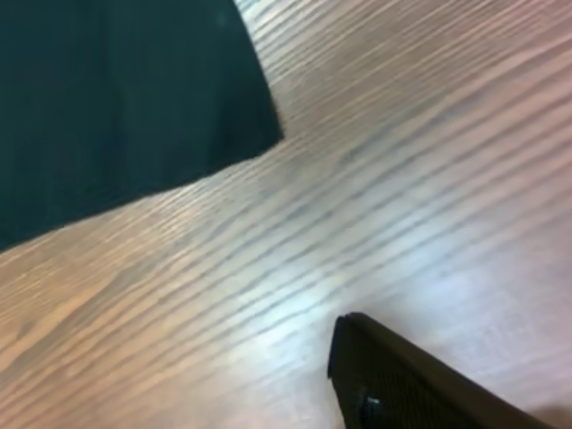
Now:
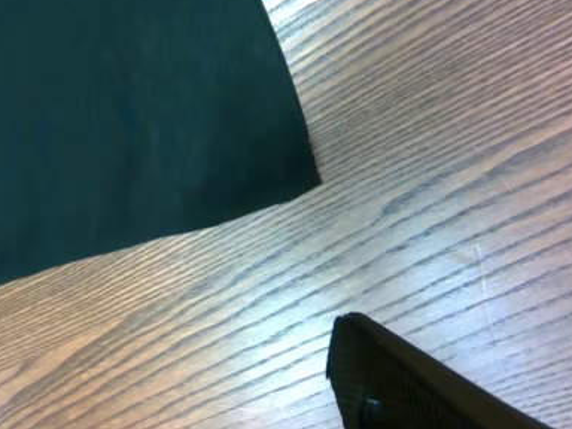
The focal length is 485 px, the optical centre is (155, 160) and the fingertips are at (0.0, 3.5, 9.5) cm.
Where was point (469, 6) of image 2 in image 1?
out of view
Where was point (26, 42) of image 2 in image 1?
[11, 25]
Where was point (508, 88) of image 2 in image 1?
[442, 45]
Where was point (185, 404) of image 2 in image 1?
[175, 353]
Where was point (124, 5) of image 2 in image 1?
out of view
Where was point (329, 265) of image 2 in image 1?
[298, 215]
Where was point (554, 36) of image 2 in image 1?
out of view
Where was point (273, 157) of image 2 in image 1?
[241, 117]
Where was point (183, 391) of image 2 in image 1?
[173, 341]
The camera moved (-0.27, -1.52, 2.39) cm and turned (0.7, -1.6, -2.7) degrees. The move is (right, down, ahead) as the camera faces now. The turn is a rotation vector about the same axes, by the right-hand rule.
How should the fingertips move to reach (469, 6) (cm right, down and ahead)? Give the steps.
Match in image 1: out of view, so can't triangulate
Estimated depth ≈ 19.3 cm
Right of the camera ≈ 12.7 cm
Down from the camera ≈ -6.2 cm
Offset = (right, down, depth) - fingertips = (12.7, -6.2, 19.3) - (0.0, 3.5, 9.5) = (12.7, -9.7, 9.8) cm
Between the fingers? no
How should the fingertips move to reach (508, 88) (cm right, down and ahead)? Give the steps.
Match in image 1: (442, 45)
Lens distortion: small
Corrected for the turn = (442, 45) rotated by (-0.7, 1.6, 2.7) degrees = (465, 63)
Disparity in x = 465 - 508 = -43 px
Pixels from centre = 465 - 155 = 310 px
Depth = (focal length × move right - pixels from centre × move ahead) / disparity = (485 × (-0.27) - 310 × 2.39) / (-43) = (-130.95 - 740.9) / (-43) = -871.85 / (-43) = 20.3 cm
Right of the camera ≈ 15.0 cm
Down from the camera ≈ -3.0 cm
Offset = (right, down, depth) - fingertips = (15.0, -3.0, 20.3) - (0.0, 3.5, 9.5) = (15.0, -6.5, 10.8) cm
Between the fingers? no
